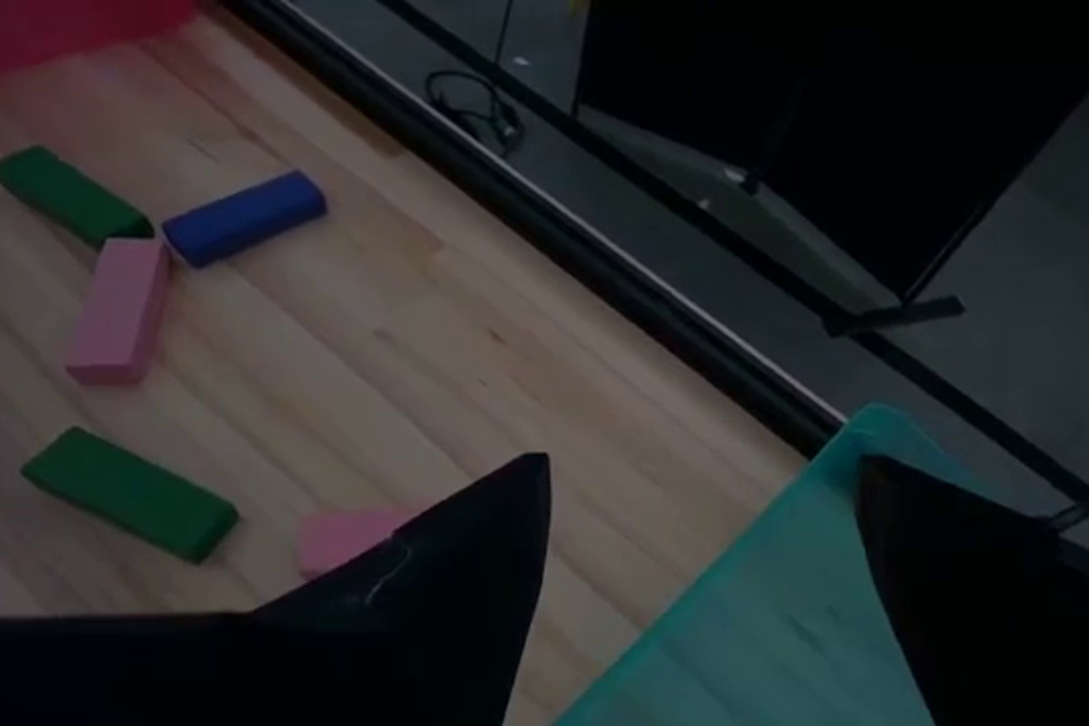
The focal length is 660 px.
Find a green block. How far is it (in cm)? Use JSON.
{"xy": [81, 470], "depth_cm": 25.4}
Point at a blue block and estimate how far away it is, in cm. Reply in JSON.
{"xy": [251, 214], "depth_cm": 34.1}
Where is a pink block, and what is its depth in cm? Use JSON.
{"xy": [117, 329], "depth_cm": 29.0}
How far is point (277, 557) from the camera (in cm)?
26.7
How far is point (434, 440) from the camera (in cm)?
31.2
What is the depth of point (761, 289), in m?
1.66
